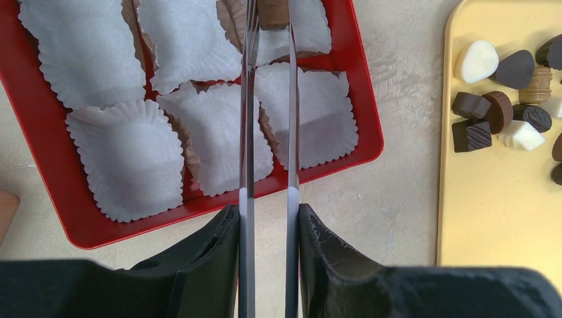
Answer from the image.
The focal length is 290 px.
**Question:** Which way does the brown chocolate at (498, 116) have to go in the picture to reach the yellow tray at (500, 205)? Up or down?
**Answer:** down

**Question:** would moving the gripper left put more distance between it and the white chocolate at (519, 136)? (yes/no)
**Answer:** Yes.

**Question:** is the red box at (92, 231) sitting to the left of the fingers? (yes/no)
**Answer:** Yes.

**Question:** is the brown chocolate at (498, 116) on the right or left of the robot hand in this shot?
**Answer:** right

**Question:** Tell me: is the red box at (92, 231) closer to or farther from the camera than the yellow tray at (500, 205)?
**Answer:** closer

